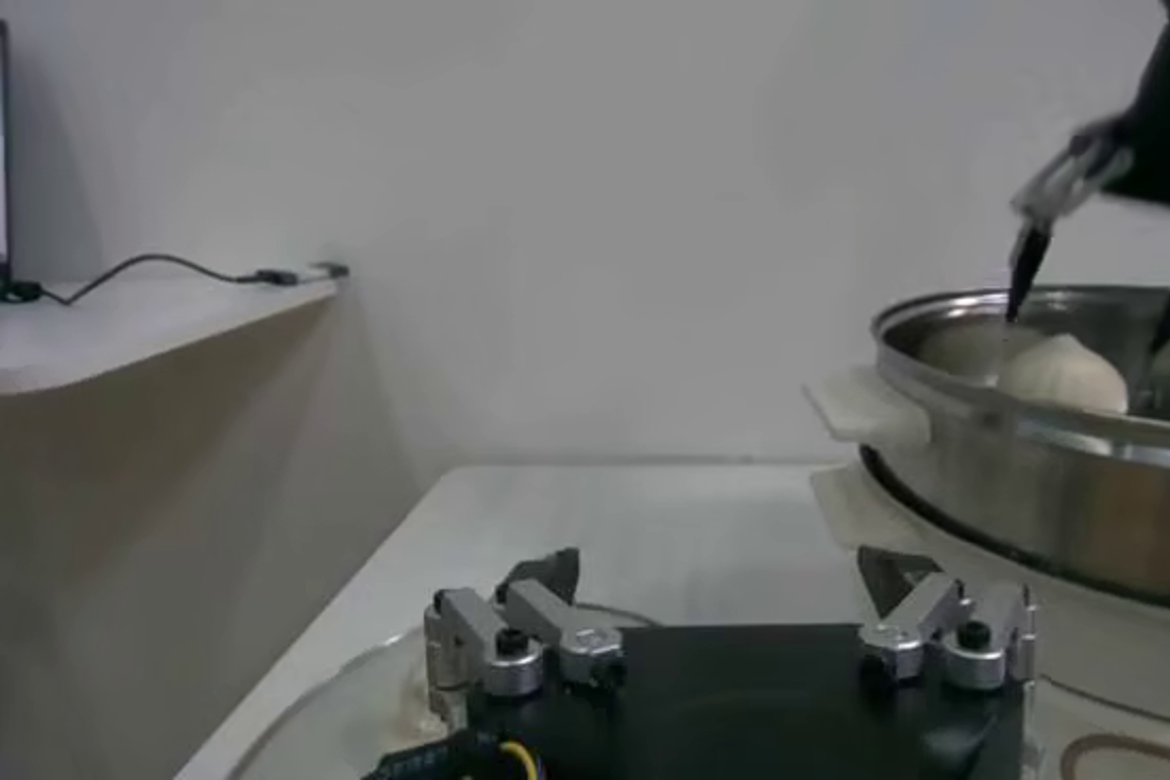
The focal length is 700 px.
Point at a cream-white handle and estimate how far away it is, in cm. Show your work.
Position in the image: (870, 416)
Endpoints: (814, 406), (920, 406)
Apparent size = 920 − 814 = 106 px
Real size ≈ 5.0 cm
Distance = focal length × real size / apparent size = 700 × 5.0 / 106 = 33.0 cm
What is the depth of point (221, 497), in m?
0.795
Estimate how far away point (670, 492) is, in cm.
68.3
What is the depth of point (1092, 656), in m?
0.281
